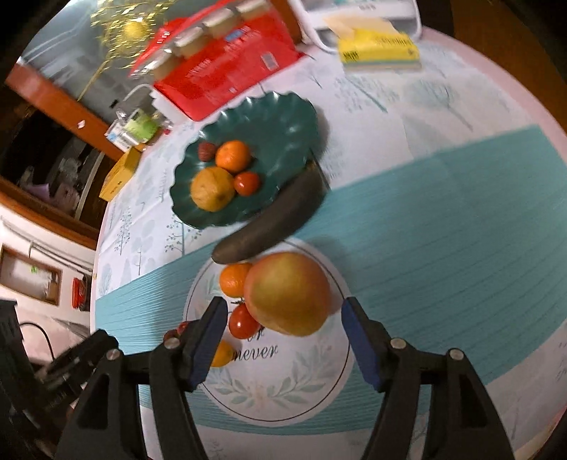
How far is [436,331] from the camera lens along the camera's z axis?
13.2cm

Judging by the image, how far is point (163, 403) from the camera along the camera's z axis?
0.044 m

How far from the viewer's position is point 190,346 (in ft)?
0.241

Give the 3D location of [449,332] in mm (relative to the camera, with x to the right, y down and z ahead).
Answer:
(133, 72, 126)

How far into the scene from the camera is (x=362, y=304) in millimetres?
167

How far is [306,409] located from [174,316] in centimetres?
19.8

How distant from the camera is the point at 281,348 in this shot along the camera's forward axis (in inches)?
7.16

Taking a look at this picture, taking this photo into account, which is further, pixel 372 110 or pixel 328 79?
pixel 328 79

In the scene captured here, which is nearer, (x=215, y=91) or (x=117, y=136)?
(x=215, y=91)

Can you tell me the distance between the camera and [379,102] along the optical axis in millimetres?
226

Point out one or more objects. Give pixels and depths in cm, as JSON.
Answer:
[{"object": "white plate", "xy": [312, 400], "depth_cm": 15.3}, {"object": "green dish", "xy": [284, 117], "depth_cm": 27.3}, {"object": "big apple", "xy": [288, 293], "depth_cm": 12.9}]

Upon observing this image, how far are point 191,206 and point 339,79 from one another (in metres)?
0.311

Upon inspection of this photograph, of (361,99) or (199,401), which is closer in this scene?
(199,401)

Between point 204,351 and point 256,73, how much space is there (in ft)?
1.573

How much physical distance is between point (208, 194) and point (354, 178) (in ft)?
0.523

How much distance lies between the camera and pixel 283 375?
0.563 feet

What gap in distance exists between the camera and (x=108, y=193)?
51.3cm

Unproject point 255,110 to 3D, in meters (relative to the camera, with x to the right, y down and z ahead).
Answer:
(-0.046, -0.216, 0.303)
